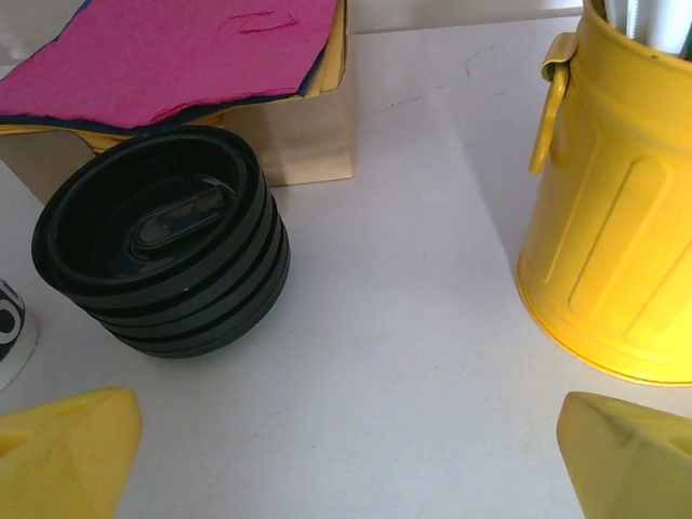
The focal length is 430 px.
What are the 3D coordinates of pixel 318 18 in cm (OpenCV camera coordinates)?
(-1.6, -15.1, 26.4)

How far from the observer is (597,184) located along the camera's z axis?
11.9 centimetres

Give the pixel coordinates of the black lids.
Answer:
[162, 254]

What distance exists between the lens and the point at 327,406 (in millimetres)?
167

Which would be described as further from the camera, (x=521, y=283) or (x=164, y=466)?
(x=521, y=283)

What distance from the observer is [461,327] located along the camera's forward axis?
0.181 meters

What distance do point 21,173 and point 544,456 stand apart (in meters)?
0.307

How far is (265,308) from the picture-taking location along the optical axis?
0.591 ft

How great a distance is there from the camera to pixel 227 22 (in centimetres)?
28.5

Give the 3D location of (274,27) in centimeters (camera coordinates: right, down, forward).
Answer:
(-4.4, -14.7, 26.7)

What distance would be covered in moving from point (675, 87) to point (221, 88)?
0.185 metres

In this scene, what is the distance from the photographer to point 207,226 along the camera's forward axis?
6.75 inches

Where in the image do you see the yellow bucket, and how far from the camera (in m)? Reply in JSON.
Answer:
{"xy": [616, 239], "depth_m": 0.121}

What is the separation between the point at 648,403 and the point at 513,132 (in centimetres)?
17.0

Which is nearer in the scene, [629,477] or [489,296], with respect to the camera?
[629,477]

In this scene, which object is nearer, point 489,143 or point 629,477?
point 629,477

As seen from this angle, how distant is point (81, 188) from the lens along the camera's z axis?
0.575 ft

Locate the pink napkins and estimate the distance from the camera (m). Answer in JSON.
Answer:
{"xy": [173, 54], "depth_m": 0.265}

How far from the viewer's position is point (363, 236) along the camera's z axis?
22.2cm

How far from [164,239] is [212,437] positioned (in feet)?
0.265
